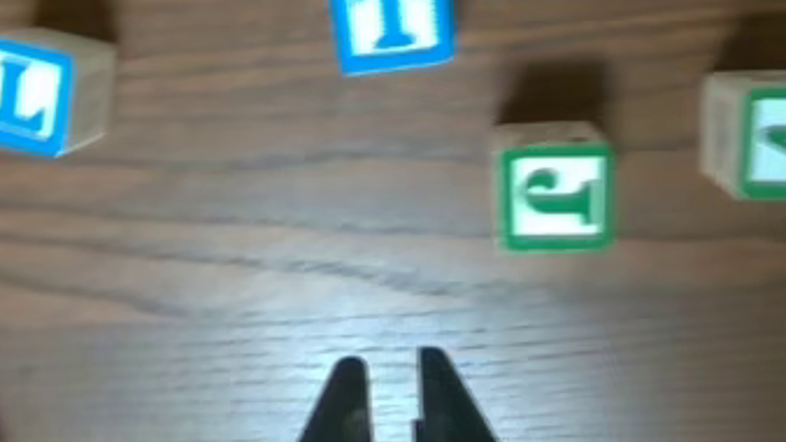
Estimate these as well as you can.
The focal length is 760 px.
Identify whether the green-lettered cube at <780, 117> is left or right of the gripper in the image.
I'd say right.
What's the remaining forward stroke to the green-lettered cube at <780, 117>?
107 millimetres or so.
